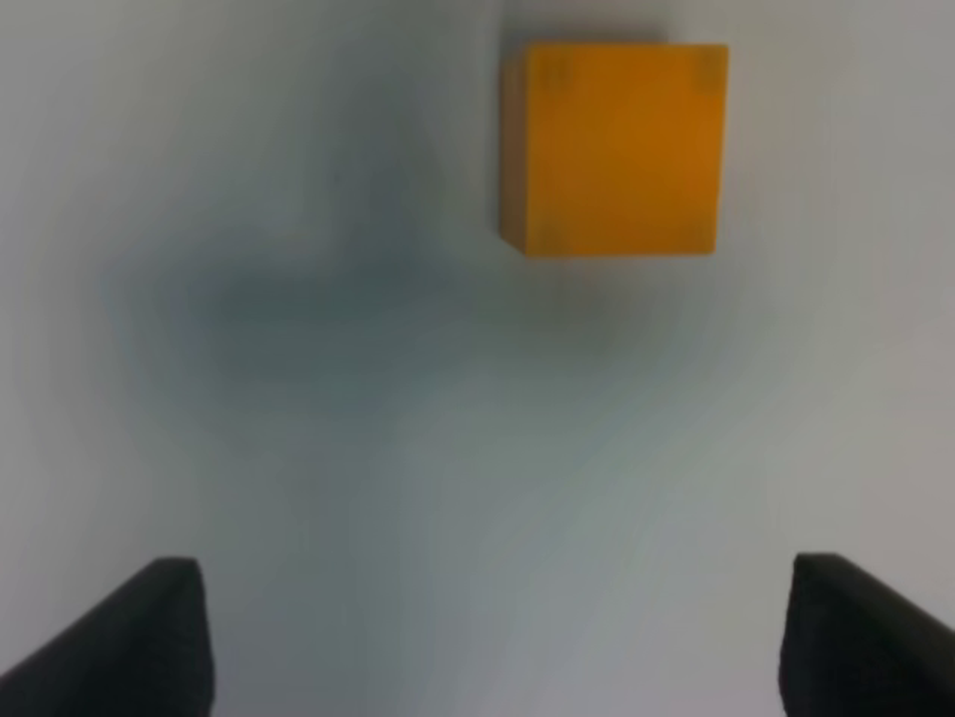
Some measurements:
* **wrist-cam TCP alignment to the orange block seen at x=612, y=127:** 0.023m to the right, 0.048m up
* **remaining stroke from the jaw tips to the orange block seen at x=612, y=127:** 0.086m
